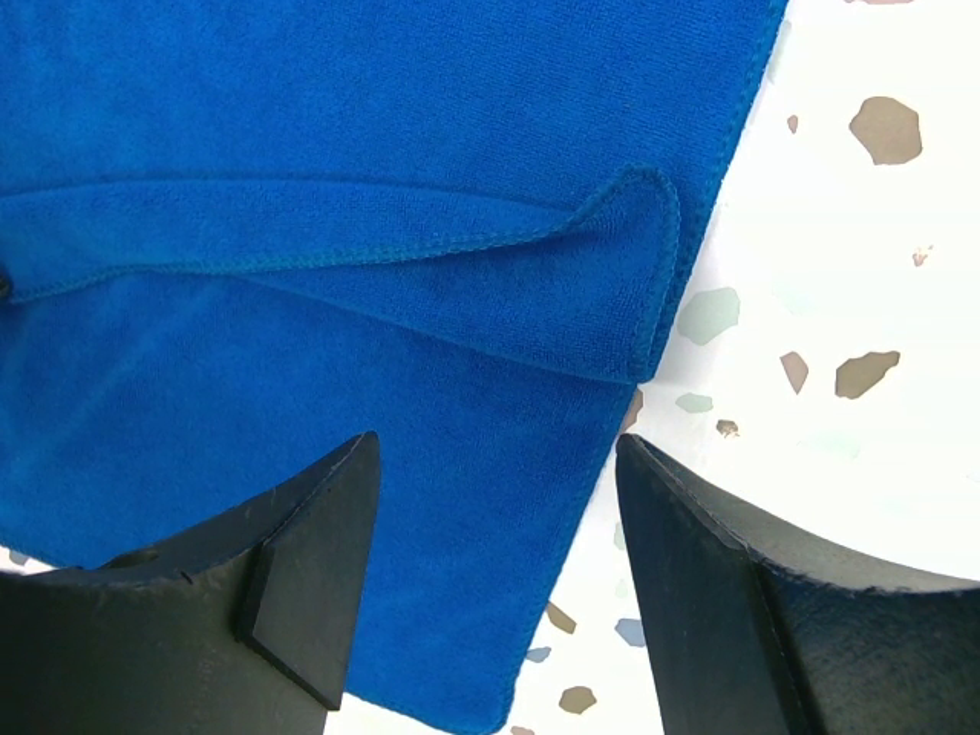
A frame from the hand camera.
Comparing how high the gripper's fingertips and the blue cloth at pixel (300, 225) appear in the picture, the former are lower.
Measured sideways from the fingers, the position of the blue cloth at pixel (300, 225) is 2.7 inches to the left.
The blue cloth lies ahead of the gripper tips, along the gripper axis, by 3.6 inches.
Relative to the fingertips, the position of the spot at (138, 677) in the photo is lower.
